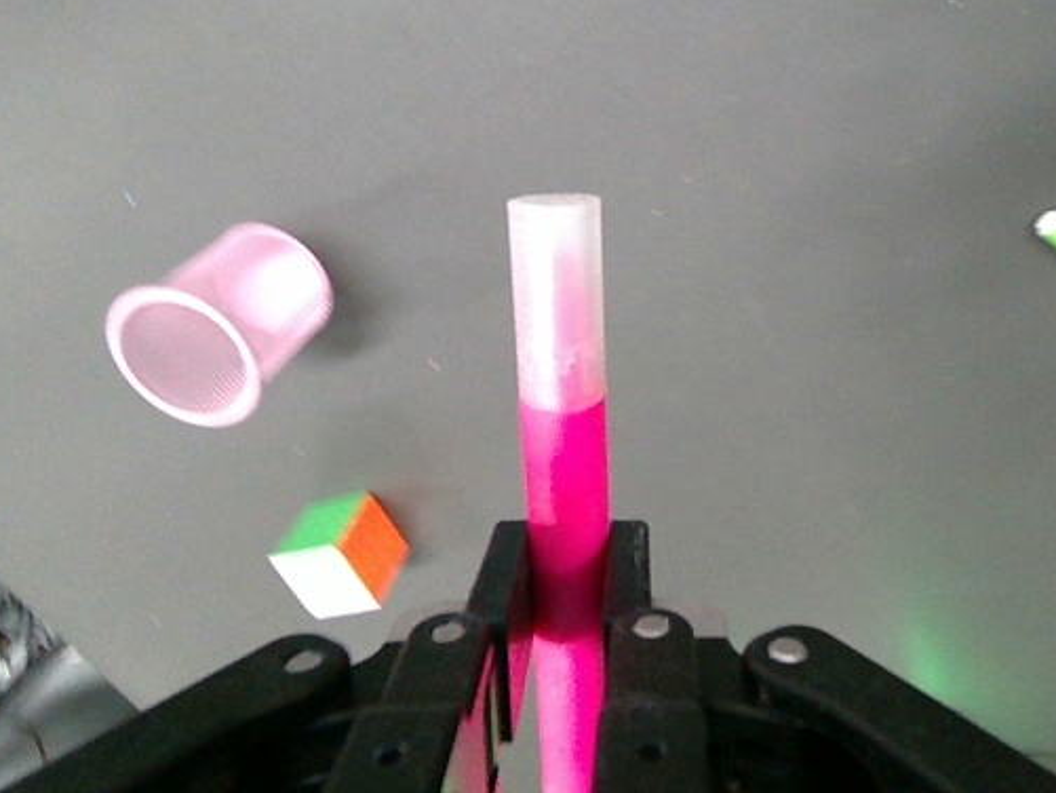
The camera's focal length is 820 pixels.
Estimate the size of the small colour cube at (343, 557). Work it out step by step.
Physical size ≈ 9.4 cm
Opposite edges: (307, 509), (378, 604)
Apparent size = √((378 − 307)² + (604 − 509)²) = 119 px
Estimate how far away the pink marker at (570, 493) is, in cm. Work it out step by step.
Physical size ≈ 1.5 cm
Opposite edges: (525, 495), (607, 492)
Apparent size = √((607 − 525)² + (495 − 492)²) = 82 px
Distance from the camera = focal length × physical size ÷ apparent size = 820 × 1.5 ÷ 82 = 15.0 cm
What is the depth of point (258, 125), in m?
0.490
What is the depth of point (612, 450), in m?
0.564
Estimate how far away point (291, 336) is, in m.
0.502
